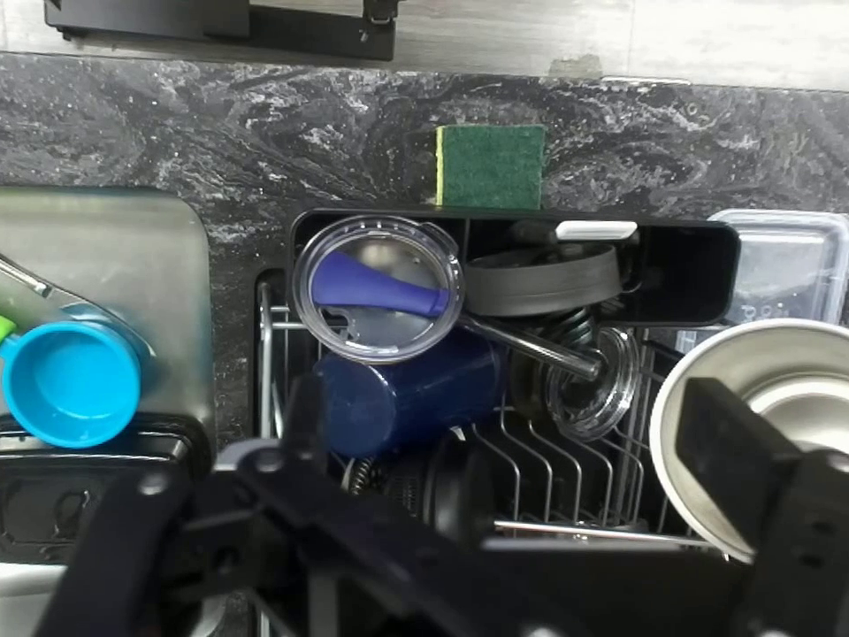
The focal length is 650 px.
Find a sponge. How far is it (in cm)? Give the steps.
Position in the image: (491, 156)
Edge pixels: (437, 166), (542, 167)
Span in the image = sqrt((542 - 437)^2 + (167 - 166)^2) = 105 px
Physical span: about 8.2 cm
Depth = focal length * physical span / span in the image = 650 * 8.2 / 105 = 50.8 cm
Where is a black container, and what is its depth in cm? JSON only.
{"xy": [43, 483], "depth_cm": 60.5}
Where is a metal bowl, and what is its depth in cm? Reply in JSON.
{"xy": [837, 392], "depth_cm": 27.2}
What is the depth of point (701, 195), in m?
0.55
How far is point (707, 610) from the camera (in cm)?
8.3
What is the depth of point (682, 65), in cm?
148.9
